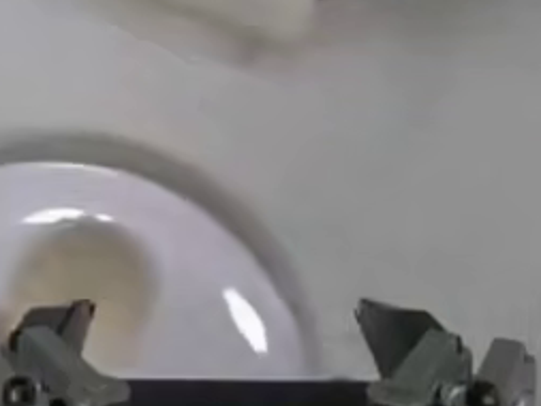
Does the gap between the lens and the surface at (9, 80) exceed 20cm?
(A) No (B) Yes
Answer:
B
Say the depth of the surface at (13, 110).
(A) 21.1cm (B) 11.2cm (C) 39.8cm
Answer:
C
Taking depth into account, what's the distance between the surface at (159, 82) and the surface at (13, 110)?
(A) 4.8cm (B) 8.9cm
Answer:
B
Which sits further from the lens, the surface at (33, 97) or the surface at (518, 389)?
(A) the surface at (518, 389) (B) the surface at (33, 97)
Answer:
B
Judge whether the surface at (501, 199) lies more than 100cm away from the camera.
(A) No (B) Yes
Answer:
A
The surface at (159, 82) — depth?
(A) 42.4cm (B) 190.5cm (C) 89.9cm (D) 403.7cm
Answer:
A
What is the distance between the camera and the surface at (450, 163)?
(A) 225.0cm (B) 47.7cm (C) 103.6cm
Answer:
B
